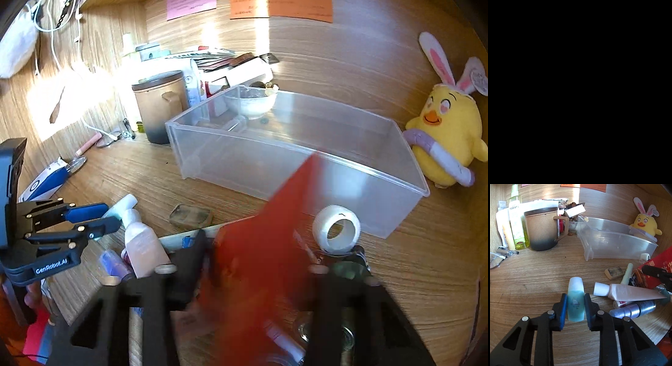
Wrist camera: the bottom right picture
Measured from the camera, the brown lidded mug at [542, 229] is 16 cm away.
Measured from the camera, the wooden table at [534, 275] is 15 cm away.
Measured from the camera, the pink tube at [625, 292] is 12 cm away.
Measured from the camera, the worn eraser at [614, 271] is 17 cm away.
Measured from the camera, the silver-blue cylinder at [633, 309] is 10 cm away.
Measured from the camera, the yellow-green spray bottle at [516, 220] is 15 cm away.
